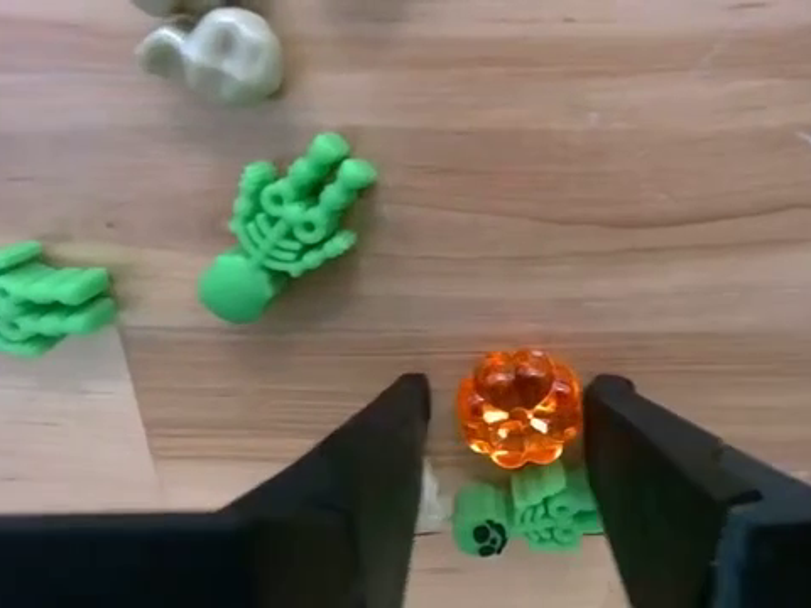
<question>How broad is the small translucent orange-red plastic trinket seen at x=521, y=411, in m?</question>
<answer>0.023 m</answer>
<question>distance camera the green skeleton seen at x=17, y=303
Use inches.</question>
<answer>3.5 in</answer>
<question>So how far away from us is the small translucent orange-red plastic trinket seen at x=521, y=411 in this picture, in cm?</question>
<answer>9.7 cm</answer>
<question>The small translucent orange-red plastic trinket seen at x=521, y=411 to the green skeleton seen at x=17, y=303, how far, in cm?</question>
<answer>8.6 cm</answer>
